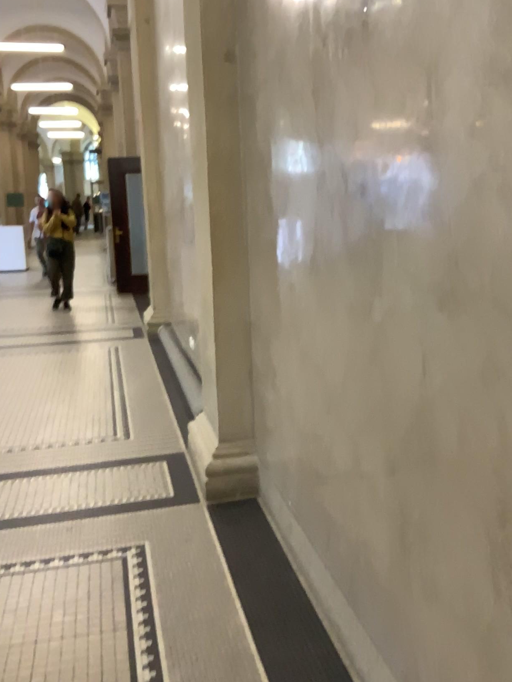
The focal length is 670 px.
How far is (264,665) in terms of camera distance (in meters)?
2.23

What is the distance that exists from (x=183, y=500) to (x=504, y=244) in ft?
8.54

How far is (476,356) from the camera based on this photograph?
1.30 meters

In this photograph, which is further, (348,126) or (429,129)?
(348,126)

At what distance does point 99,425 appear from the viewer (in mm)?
4589

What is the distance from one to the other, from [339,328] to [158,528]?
5.26 ft

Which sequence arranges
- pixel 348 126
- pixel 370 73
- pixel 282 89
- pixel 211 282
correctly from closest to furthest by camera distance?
pixel 370 73, pixel 348 126, pixel 282 89, pixel 211 282

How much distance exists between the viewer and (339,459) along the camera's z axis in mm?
2171

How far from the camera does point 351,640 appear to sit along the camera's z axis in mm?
2161

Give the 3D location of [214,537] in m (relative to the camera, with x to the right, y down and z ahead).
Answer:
(-0.19, 0.89, 3.06)

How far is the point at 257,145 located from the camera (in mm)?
2818

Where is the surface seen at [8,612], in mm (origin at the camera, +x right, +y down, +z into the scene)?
(-926, 1016, 2555)

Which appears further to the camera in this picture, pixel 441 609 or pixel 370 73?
pixel 370 73

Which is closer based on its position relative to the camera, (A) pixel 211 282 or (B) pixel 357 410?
(B) pixel 357 410

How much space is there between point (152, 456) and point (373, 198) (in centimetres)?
269

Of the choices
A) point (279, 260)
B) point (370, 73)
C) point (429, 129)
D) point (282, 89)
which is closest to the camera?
point (429, 129)

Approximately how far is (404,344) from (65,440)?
3.21 meters

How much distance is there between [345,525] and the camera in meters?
2.15

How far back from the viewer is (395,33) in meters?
1.50

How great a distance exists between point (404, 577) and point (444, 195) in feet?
3.19

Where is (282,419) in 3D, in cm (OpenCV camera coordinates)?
(11, 33, 282)

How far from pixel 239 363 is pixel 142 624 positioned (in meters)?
1.30

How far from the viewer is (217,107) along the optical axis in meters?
3.22
